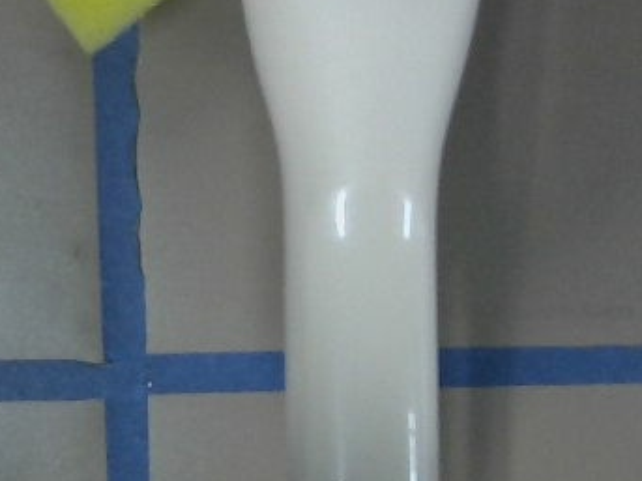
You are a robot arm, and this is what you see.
- So how far away from us is pixel (386, 298) in this picture? Report lengths in cm. Digits only.
= 13.0
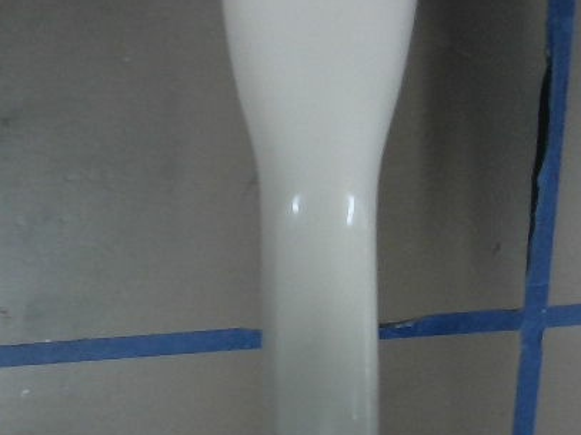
- So how far away from us is pixel (96, 111) in this picture? Report lengths in cm. Digits only.
= 24.0
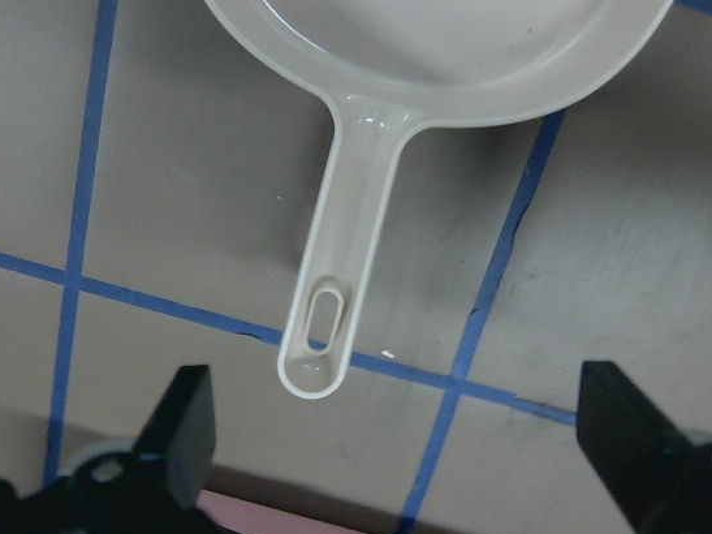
- So how far away from us is pixel (453, 347) in this picture? Report lengths in cm. Digits only.
= 38.7
